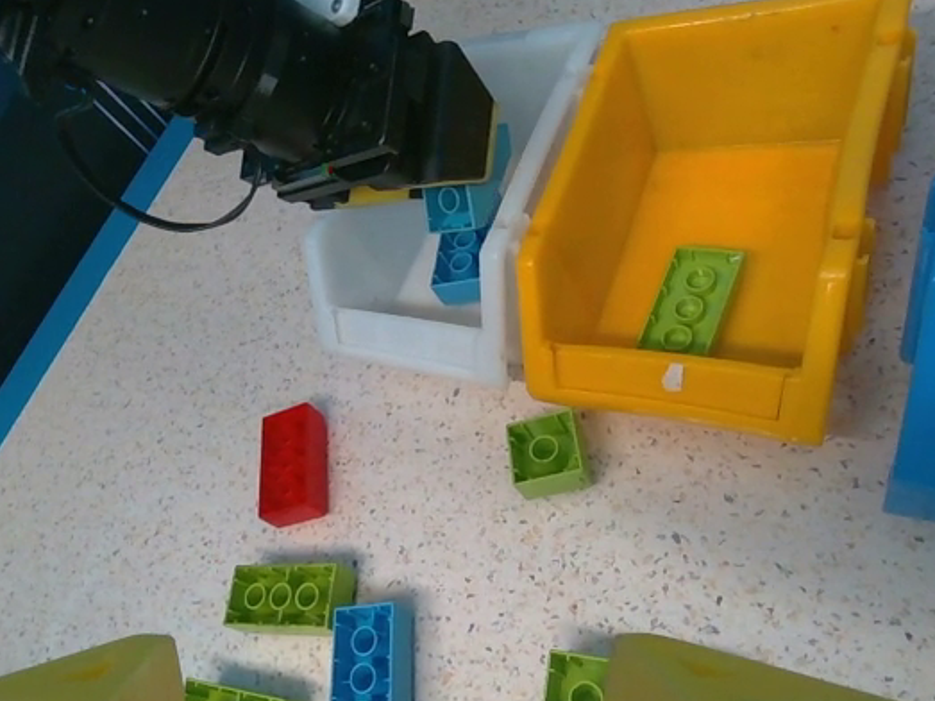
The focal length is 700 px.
> Moving the center of a region of interest from the red brick at (x=294, y=462) over to the small square green brick at (x=546, y=451), is the horizontal move to the right or left?
Right.
> If the photo is rotated 90 degrees clockwise, which ends up farther left: the red brick at (x=294, y=462) or the long blue brick at (x=369, y=676)?
The long blue brick.
> To push the long blue brick at (x=369, y=676) closer to the small square green brick at (x=546, y=451), which way in the camera image should the gripper shove it, right or left?
Right.
